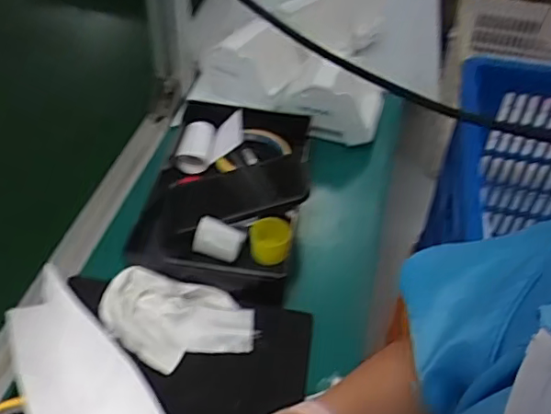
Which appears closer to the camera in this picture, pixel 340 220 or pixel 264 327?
pixel 264 327

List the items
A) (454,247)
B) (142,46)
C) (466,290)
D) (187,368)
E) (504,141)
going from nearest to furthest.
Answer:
(466,290), (454,247), (187,368), (504,141), (142,46)

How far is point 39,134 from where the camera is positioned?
4.132ft

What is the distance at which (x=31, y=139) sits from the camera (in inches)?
49.67

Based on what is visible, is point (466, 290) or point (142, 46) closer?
point (466, 290)

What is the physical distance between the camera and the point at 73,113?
1249 mm

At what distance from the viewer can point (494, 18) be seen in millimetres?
1840

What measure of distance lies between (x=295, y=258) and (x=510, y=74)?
419 millimetres

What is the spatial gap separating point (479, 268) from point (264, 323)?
224 mm

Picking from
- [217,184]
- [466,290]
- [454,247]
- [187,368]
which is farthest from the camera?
[217,184]

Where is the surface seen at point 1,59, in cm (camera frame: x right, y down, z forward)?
(-54.8, -29.5, 114.2)

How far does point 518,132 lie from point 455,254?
1.724 feet

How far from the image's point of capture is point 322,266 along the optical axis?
2.225 ft

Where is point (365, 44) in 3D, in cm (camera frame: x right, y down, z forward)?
(14.5, -26.3, 92.8)

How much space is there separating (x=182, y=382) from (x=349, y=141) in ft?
1.27

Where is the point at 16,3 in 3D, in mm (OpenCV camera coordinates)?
(-473, -372, 1045)

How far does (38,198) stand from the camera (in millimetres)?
1307

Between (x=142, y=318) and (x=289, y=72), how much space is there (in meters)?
0.40

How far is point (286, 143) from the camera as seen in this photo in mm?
743

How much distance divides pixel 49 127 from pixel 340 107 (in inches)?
31.36

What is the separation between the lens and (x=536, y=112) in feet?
2.78

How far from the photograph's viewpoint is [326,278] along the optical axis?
683mm

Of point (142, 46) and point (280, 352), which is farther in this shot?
point (142, 46)
